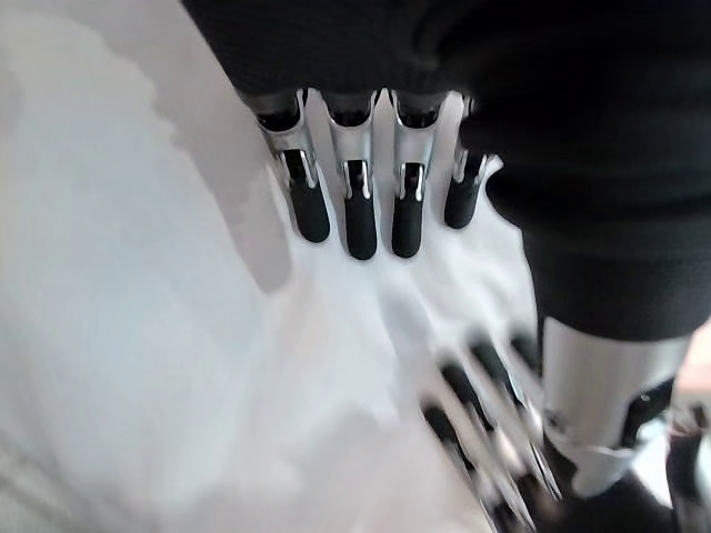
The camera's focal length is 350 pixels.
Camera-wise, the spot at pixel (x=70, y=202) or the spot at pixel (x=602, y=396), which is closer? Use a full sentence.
Checking the spot at pixel (x=70, y=202) against the spot at pixel (x=602, y=396), the one with less depth is the spot at pixel (x=602, y=396).
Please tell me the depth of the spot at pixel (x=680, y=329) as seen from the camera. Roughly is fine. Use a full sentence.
As far as I can tell, the spot at pixel (x=680, y=329) is 66 millimetres from the camera.
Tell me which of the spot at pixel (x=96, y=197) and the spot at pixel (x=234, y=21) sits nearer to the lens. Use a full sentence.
Of the spot at pixel (x=234, y=21) and the spot at pixel (x=96, y=197), the one nearer the lens is the spot at pixel (x=234, y=21).
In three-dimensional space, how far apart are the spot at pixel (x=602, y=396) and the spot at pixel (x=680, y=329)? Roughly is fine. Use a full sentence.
The segment joining the spot at pixel (x=602, y=396) and the spot at pixel (x=680, y=329) has a length of 24 millimetres.
